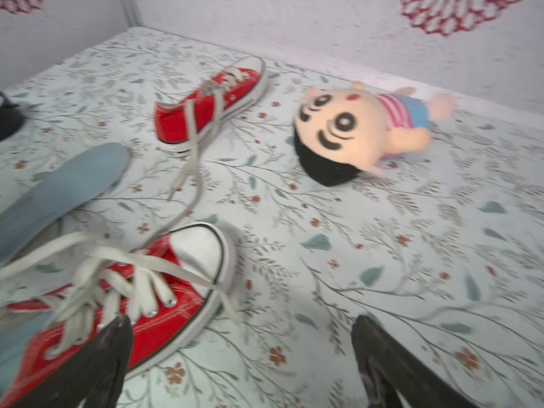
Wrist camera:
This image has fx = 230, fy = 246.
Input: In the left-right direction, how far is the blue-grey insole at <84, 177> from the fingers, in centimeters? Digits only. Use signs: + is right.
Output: -22.3
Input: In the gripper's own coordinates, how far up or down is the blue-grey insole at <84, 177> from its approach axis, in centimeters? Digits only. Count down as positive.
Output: 2.7
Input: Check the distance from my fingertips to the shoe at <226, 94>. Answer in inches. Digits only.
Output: 13.0
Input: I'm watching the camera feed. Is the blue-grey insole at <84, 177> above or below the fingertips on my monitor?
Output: above
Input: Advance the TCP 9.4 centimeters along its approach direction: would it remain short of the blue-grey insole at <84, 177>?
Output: yes
